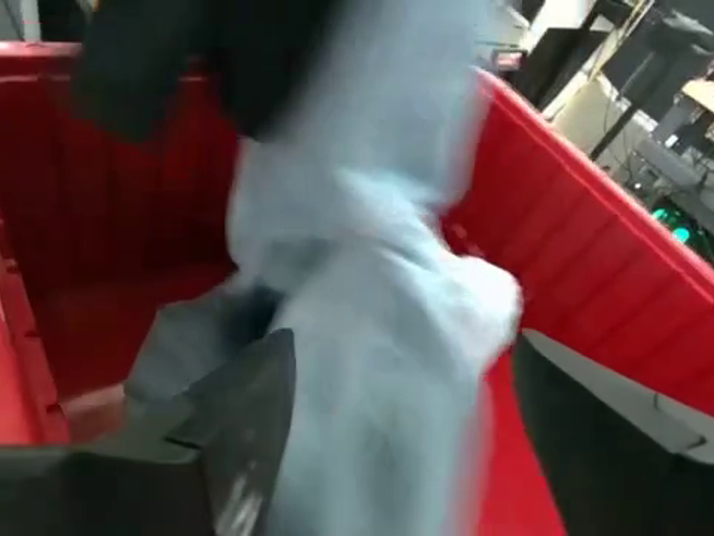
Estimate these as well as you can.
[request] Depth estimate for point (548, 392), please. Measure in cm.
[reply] That's 8.7 cm.
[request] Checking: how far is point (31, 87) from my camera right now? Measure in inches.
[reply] Looks like 10.6 in.
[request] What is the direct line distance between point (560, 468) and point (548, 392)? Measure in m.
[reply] Around 0.013 m, point to point.
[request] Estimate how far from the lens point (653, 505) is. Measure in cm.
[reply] It's about 6.0 cm away.
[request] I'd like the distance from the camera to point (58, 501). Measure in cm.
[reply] Approximately 3.6 cm.
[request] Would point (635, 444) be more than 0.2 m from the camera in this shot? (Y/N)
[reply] N
